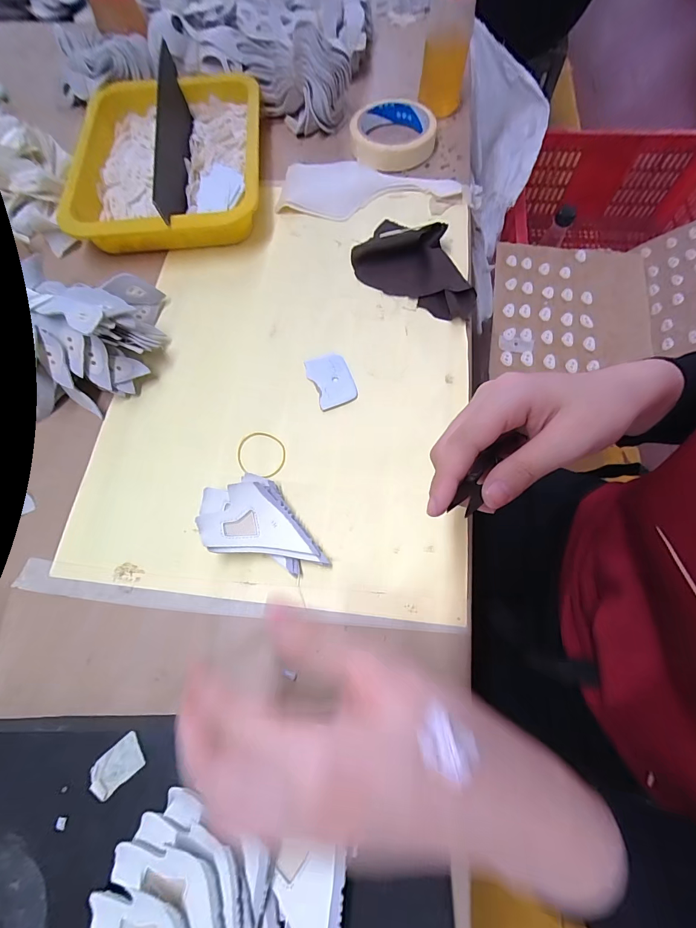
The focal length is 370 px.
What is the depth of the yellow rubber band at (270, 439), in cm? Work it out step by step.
Opposite edges: (236, 455), (286, 455)
Physical size ~ 4.1 cm
Apparent size = 286 - 236 = 50 px
Distance = focal length * physical size / apparent size = 370 * 4.1 / 50 = 30.3 cm
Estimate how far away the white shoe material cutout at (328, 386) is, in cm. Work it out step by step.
Opposite edges: (321, 355), (341, 406)
Physical size ~ 4.9 cm
Apparent size = sqrt((341 - 321)**2 + (406 - 355)**2) = 55 px
Distance = focal length * physical size / apparent size = 370 * 4.9 / 55 = 33.0 cm
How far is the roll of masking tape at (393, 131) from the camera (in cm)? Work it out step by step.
Opposite edges: (350, 135), (436, 135)
Physical size ~ 10.5 cm
Apparent size = 436 - 350 = 86 px
Distance = focal length * physical size / apparent size = 370 * 10.5 / 86 = 45.2 cm
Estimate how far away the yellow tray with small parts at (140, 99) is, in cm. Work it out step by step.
Opposite edges: (68, 169), (260, 169)
Physical size ~ 21.5 cm
Apparent size = 260 - 68 = 192 px
Distance = focal length * physical size / apparent size = 370 * 21.5 / 192 = 41.4 cm
